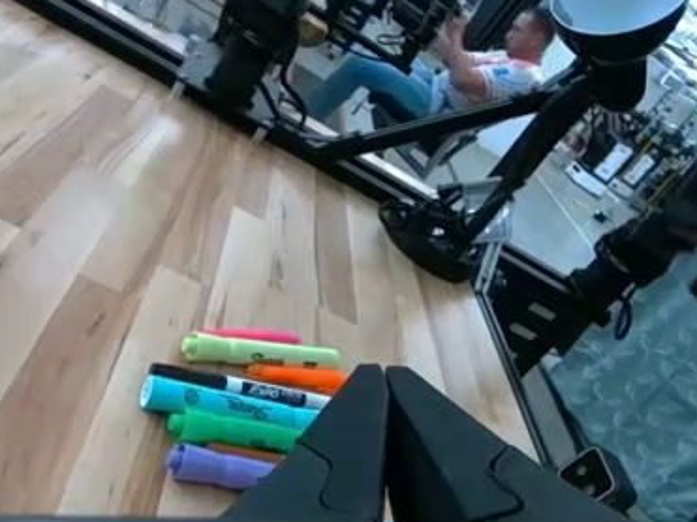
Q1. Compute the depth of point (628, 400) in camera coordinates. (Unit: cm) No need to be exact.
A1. 271 centimetres

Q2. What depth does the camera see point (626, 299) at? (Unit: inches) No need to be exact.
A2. 37 inches

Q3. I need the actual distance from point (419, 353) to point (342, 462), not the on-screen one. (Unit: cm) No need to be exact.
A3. 50 centimetres

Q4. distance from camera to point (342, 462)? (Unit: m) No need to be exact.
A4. 0.07 metres

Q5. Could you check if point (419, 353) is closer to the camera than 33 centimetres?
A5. no

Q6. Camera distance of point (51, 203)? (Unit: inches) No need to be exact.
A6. 17 inches

